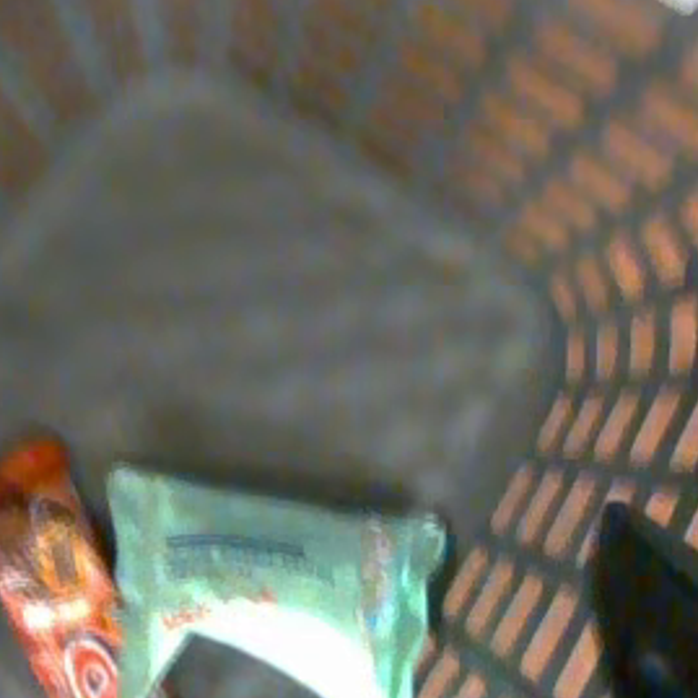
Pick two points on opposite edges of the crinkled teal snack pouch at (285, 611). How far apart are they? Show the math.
Physical span: about 11.6 cm
Edges: (121, 585), (424, 634)
Span in pixels = sqrt((424 - 121)^2 + (634 - 585)^2) = 307 px
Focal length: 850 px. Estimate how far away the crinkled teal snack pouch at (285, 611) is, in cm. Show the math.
Distance = focal length * physical span / span in pixels = 850 * 11.6 / 307 = 32.1 cm
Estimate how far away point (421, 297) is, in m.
0.366
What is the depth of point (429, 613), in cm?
31.7
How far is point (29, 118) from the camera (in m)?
0.321
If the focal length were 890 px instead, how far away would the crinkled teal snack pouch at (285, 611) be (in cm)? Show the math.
Distance = focal length * physical span / span in pixels = 890 * 11.6 / 307 = 33.6 cm
